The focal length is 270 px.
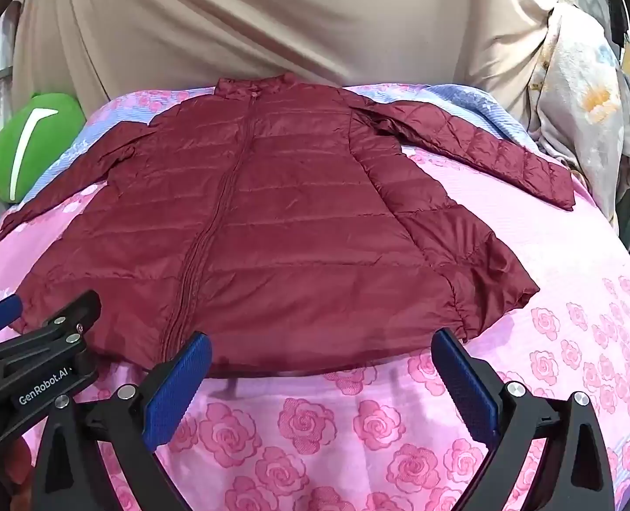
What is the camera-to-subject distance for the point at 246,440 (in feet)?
0.435

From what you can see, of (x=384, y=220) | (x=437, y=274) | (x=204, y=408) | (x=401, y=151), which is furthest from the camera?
(x=401, y=151)

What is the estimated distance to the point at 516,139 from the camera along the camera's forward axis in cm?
42.0

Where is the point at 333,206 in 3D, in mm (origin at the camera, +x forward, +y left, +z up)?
(263, -18, 49)

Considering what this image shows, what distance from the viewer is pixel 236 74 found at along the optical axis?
1.846ft

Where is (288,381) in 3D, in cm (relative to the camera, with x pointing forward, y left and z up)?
(16.3, 1.8, -8.2)

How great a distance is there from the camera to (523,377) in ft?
0.490

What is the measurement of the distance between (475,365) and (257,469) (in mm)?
132

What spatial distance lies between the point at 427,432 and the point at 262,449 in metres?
0.103

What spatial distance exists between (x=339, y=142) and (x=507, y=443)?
41.9 centimetres

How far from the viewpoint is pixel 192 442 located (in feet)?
0.417

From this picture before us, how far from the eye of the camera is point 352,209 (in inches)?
10.27

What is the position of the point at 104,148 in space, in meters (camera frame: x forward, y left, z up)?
(0.404, 0.437, 0.223)

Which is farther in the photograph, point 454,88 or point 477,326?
point 454,88

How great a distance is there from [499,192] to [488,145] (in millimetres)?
169

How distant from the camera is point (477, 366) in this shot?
0.075 m

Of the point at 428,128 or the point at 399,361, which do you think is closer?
the point at 399,361

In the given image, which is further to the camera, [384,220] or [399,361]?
[384,220]

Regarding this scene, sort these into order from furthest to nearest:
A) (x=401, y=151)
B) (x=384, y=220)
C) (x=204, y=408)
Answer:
(x=401, y=151)
(x=384, y=220)
(x=204, y=408)

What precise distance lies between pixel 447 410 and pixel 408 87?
696mm

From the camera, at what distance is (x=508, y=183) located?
0.357m

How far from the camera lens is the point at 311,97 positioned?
495 millimetres

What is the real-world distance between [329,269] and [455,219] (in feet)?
0.458
